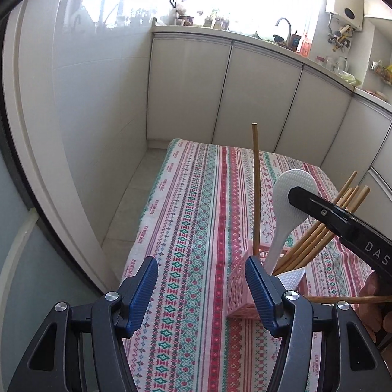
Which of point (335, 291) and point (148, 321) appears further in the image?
point (335, 291)

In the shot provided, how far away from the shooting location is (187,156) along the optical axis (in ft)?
1.726

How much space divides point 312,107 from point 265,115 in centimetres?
31.5

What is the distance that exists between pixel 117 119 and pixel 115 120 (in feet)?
0.076

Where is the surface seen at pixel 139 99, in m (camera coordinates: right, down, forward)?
(-0.283, -0.489, 0.815)

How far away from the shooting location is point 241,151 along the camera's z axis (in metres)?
0.595

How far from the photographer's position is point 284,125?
976 mm

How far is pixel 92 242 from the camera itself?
31.4 cm

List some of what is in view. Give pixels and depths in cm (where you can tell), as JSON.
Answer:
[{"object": "loose chopstick", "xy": [352, 298]}, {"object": "white rice paddle", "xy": [281, 208], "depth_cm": 16.8}, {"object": "pink slotted basket", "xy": [242, 291], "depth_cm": 18.9}, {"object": "white spoon", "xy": [291, 276], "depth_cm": 15.2}, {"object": "striped tablecloth", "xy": [201, 211], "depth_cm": 37.7}]

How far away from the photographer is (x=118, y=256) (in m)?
0.616

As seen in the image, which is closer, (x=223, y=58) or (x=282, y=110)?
(x=223, y=58)

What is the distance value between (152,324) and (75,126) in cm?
45.8

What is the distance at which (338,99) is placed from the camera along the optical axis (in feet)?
2.564

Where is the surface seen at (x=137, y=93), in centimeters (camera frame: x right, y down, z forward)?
(-27.8, -49.5, 75.9)

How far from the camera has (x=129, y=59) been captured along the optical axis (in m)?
0.554

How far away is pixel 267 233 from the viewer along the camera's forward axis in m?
0.358

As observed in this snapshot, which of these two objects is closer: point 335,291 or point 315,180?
point 335,291

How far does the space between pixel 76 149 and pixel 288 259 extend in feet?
1.669
